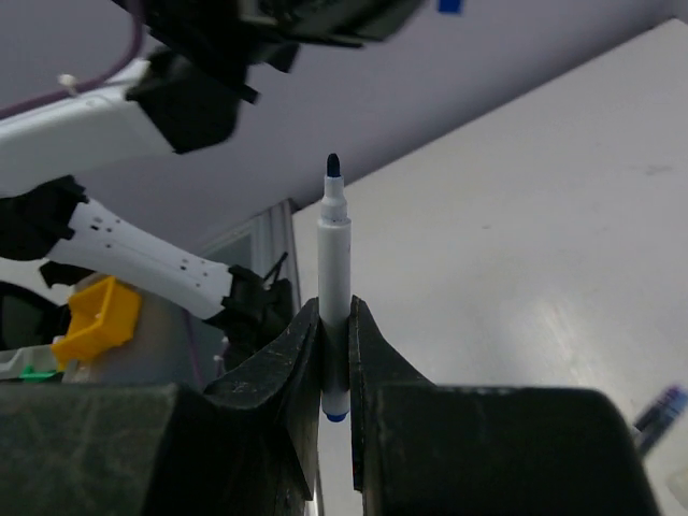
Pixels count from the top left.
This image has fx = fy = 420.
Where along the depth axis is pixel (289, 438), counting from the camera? Around 7.5 cm
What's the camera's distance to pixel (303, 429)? Around 9.4 cm
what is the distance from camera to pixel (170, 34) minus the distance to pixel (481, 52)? Around -40.9 cm
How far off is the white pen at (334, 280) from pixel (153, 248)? Around 43.4 cm
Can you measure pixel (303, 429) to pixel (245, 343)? Around 52.1 cm
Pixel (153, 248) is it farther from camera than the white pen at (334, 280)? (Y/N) Y
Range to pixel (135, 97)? Around 29.2 cm
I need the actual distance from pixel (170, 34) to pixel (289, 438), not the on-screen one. Around 27.8 cm
